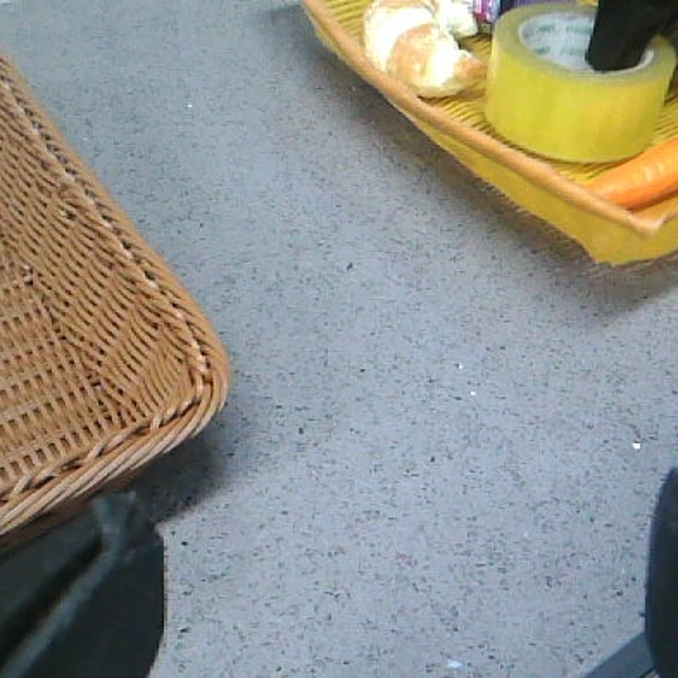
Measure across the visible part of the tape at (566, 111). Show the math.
Physical size ≈ 10.6 cm
Edges: (490, 58), (659, 110)
Size in pixels = √((659 - 490)² + (110 - 58)²) = 177 px
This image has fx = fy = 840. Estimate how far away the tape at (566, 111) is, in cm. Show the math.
Depth = focal length × physical size / size in pixels = 840 × 10.6 / 177 = 50.3 cm
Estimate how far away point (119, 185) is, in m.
0.499
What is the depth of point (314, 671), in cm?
31.4
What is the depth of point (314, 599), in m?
0.333
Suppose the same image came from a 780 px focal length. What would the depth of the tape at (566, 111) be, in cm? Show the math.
Depth = focal length × physical size / size in pixels = 780 × 10.6 / 177 = 46.7 cm
